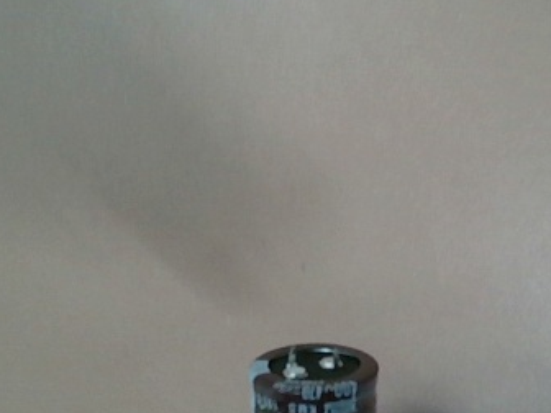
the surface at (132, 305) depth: 0.279 meters
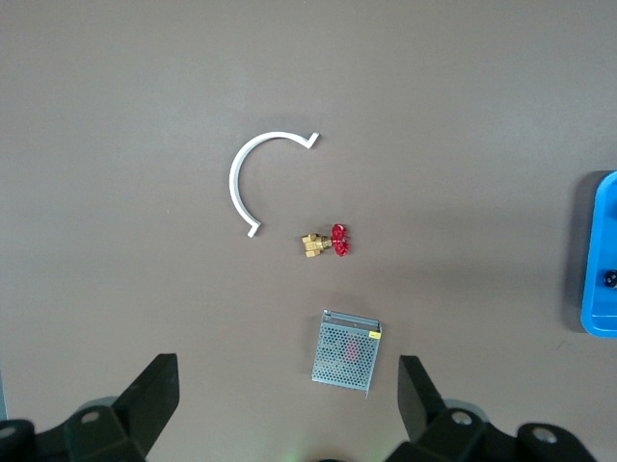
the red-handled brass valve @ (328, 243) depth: 0.611 meters
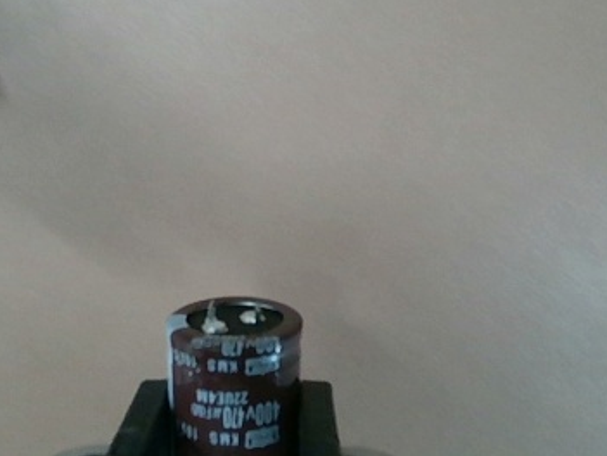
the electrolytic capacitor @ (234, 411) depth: 0.142 meters
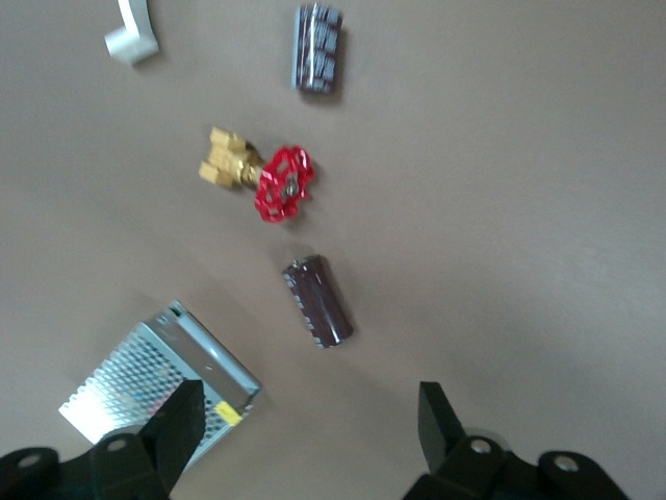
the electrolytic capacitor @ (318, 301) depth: 0.281 meters
